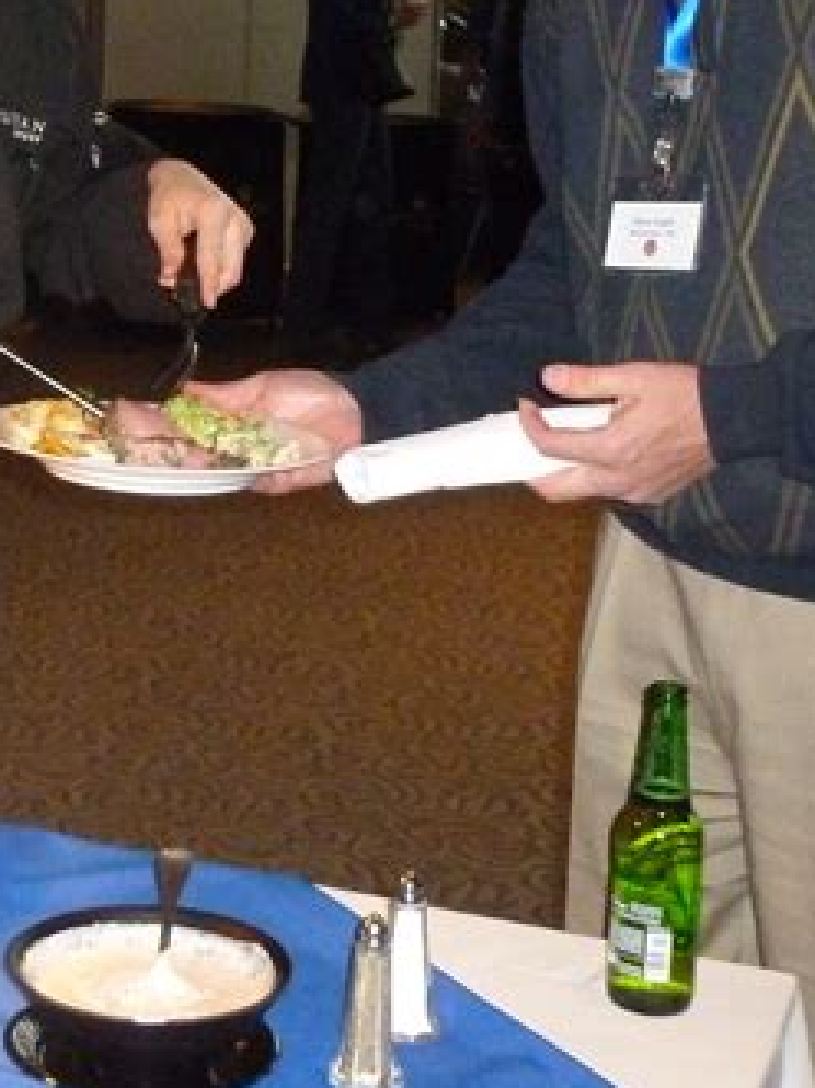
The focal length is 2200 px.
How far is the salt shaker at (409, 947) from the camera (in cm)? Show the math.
Opposite edges: (410, 873), (413, 1042)
Actual span ≈ 9.7 cm
Span in the image = sqrt((413 - 410)^2 + (1042 - 873)^2) = 169 px
Depth = focal length * actual span / span in the image = 2200 * 9.7 / 169 = 126.3 cm
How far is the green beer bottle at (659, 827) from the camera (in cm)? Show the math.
Opposite edges: (661, 680), (649, 1015)
Actual span ≈ 21.6 cm
Span in the image = sqrt((661 - 649)^2 + (1015 - 680)^2) = 335 px
Depth = focal length * actual span / span in the image = 2200 * 21.6 / 335 = 141.9 cm
